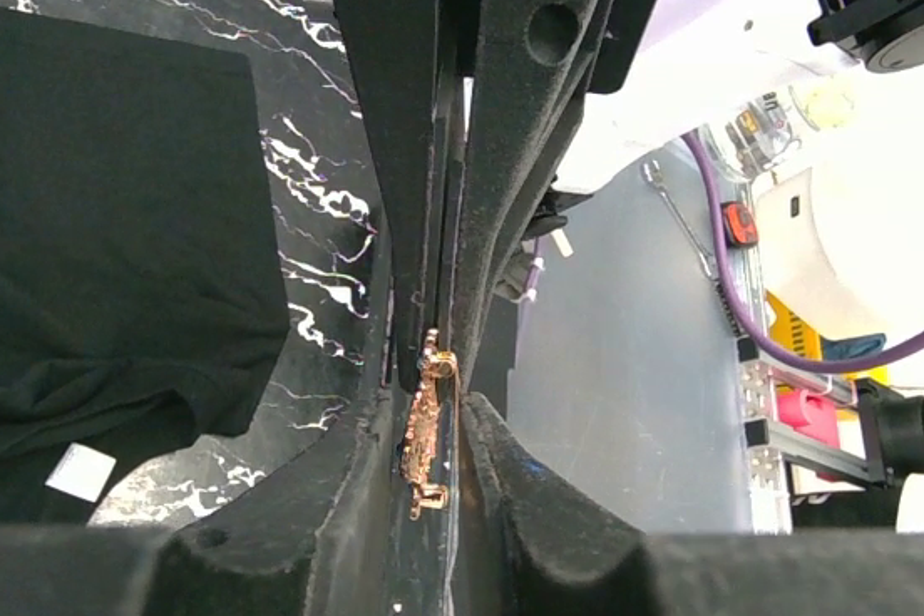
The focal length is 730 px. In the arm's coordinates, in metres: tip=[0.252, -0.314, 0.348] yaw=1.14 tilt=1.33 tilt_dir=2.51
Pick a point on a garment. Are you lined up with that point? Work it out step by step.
Garment: pixel (14, 300)
Going straight down, the gripper lands at: (420, 401)
Error right in the image ≈ -0.045 m
Error up in the image ≈ 0.114 m
Image right, in the arm's axes = (cos(yaw), sin(yaw)) = (cos(1.14), sin(1.14)) = (0.418, 0.909)
Image up, in the arm's axes = (-sin(yaw), cos(yaw)) = (-0.909, 0.418)
Move = error right × image right + error up × image up = -0.045 × (0.418, 0.909) + 0.114 × (-0.909, 0.418) = (-0.122, 0.007) m
Target = tip + move = (0.252, -0.314) + (-0.122, 0.007) = (0.130, -0.307) m
Length of the move = √((-0.122)² + 0.007²) = 0.122 m
Lined up (within 0.02 m)? 0.122 ≥ 0.02, so no
